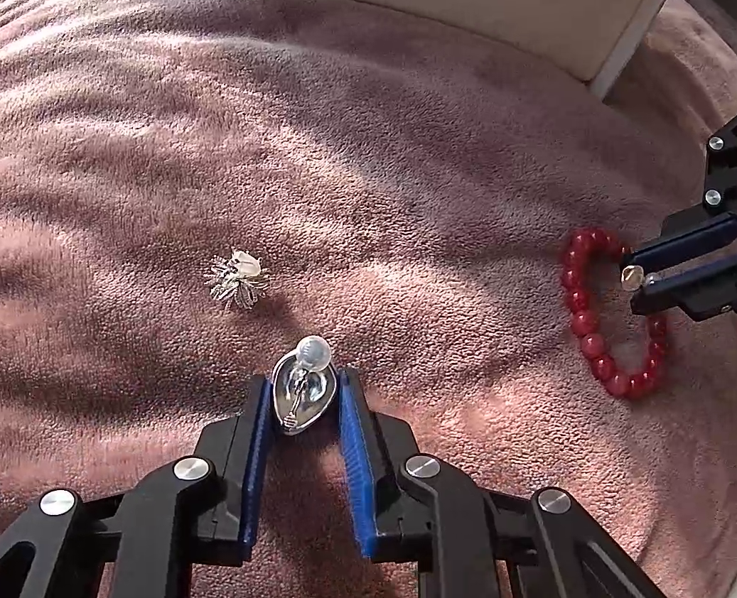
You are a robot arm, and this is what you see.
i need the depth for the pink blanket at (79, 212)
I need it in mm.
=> ~130 mm.
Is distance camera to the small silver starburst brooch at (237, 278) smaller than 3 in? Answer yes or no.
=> No.
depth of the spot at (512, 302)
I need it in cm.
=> ~15.6 cm.
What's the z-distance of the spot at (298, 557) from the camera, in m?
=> ~0.105 m.
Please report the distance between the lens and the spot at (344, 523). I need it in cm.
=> ~11.2 cm.
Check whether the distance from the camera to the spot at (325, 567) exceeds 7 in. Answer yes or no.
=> No.
